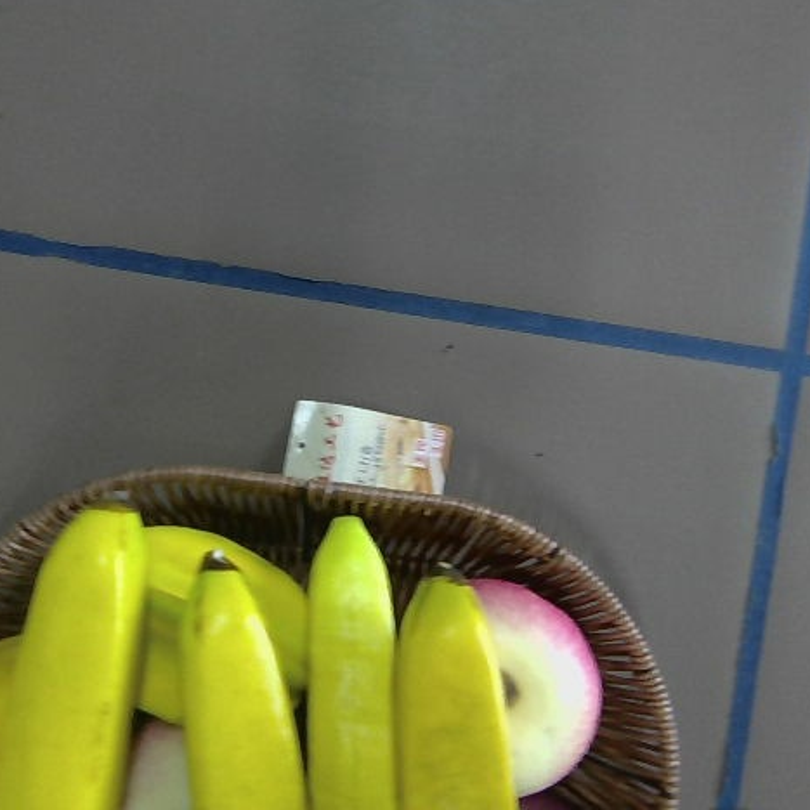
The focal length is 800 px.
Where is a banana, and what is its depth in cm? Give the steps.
Location: (451, 724)
Edges: (396, 693), (502, 685)
Apparent size = √((502 - 396)² + (693 - 685)²) = 106 px
Physical size ≈ 3.5 cm
Distance = focal length · physical size / apparent size = 800 · 3.5 / 106 = 26.4 cm
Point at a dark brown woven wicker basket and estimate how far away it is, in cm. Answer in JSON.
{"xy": [278, 516], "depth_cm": 33.9}
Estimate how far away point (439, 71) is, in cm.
37.2
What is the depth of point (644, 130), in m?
0.37
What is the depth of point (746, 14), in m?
0.37
